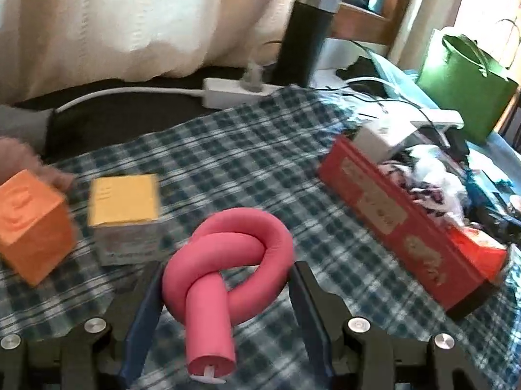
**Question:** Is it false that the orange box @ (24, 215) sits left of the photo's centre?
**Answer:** no

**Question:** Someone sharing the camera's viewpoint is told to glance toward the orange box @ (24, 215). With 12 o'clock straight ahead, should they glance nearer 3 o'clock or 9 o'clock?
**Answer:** 9 o'clock

